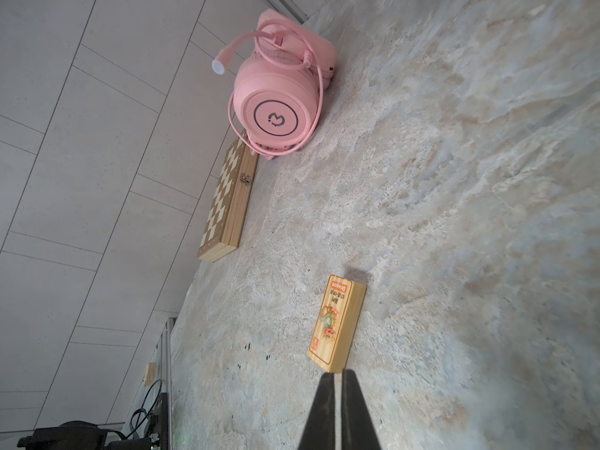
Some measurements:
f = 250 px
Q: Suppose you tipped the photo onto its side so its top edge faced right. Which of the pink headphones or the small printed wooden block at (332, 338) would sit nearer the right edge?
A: The pink headphones.
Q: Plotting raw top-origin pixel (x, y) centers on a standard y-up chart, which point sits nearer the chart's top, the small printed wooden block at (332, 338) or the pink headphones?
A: The small printed wooden block.
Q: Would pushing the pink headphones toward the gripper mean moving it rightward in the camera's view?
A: Yes.
